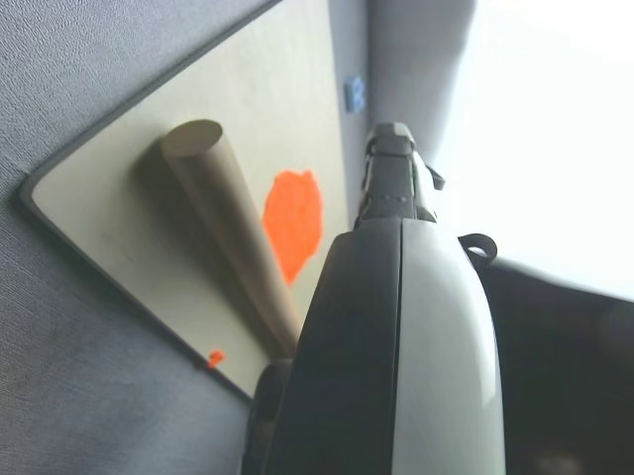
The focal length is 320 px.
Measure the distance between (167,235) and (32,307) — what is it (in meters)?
0.052

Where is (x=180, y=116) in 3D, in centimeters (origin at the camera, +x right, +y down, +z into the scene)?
(-6.4, -5.5, 13.1)

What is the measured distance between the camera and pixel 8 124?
8.3 cm

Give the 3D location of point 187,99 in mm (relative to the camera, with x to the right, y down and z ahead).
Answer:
(-62, -63, 132)

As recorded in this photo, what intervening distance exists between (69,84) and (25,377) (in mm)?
93

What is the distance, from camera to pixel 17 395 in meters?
0.102

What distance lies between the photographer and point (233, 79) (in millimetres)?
153

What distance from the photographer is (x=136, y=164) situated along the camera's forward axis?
0.118m

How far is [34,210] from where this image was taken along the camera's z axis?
9.4 cm

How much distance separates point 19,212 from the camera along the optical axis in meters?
0.091

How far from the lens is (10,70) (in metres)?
0.081

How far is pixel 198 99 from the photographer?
13.8 centimetres

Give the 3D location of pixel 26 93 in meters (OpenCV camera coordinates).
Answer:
(-0.084, -0.043, 0.085)

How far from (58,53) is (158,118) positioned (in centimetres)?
3.5

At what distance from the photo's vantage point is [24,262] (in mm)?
95
